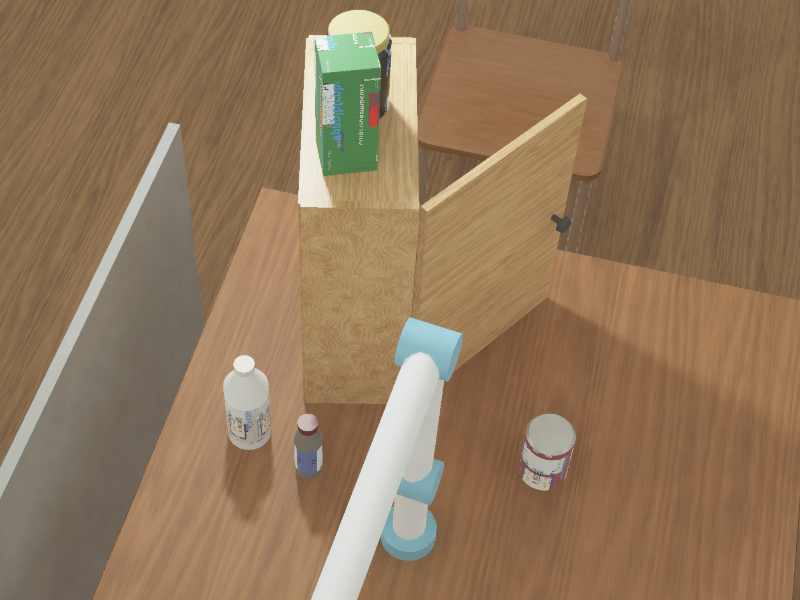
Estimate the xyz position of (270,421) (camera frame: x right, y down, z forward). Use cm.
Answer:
(-19.8, 18.6, 212.5)

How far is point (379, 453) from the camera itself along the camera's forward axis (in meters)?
1.599

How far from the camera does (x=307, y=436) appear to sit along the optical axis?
2020 mm

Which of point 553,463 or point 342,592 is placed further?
point 553,463

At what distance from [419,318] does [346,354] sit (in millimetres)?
143

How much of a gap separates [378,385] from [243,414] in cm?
22.4

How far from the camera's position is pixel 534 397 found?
2.210 m

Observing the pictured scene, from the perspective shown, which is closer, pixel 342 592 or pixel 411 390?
pixel 342 592

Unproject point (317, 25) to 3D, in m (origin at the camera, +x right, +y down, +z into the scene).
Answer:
(-0.243, -0.807, 4.076)

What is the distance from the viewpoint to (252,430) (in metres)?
2.088

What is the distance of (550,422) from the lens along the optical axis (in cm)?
205.2

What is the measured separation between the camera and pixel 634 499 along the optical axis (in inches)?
82.83

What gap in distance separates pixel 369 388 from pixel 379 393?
21 millimetres

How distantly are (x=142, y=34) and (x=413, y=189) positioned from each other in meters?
2.391

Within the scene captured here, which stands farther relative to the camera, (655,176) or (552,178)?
(655,176)

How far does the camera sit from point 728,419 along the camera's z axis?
86.59 inches

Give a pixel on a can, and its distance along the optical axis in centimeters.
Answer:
(546,451), 202.1 centimeters

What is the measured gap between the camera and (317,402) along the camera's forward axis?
218.6cm
